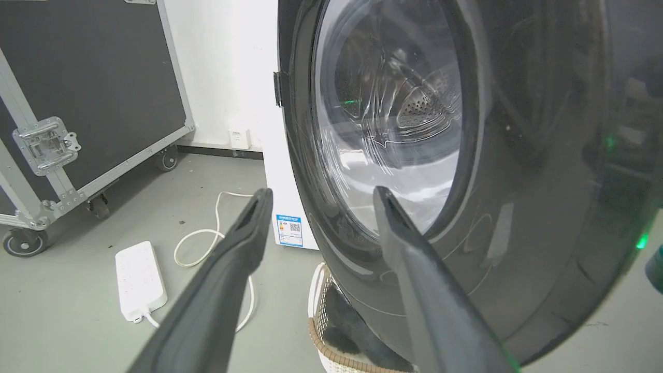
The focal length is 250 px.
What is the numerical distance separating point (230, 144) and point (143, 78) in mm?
426

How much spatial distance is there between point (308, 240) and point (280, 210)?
0.386 ft

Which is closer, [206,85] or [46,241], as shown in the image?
[46,241]

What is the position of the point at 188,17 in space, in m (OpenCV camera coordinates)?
(-0.552, -0.645, 0.974)

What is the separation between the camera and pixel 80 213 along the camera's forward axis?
0.92 meters

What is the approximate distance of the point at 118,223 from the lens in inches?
34.34

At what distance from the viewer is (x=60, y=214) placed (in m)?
0.68

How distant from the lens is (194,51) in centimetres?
104.1

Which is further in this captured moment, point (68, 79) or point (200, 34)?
point (200, 34)

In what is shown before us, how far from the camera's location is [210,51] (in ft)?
3.38

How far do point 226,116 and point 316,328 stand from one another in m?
1.03

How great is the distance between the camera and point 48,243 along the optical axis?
2.547 feet

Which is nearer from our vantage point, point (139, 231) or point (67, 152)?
point (67, 152)

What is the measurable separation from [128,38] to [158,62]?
0.14 meters

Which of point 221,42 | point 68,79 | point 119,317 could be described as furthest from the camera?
point 221,42

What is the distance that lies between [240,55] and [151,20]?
1.101 feet

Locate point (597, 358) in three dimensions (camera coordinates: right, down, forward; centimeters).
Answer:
(56.6, 37.4, 47.9)

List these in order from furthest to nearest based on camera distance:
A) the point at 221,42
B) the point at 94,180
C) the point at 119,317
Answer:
the point at 221,42, the point at 94,180, the point at 119,317

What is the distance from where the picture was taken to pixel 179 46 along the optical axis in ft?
3.42

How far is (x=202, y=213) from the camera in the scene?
905 millimetres

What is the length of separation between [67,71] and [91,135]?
18.8 cm

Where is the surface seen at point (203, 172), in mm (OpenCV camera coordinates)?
(-570, -33, 1153)

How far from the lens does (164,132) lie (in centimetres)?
105.1
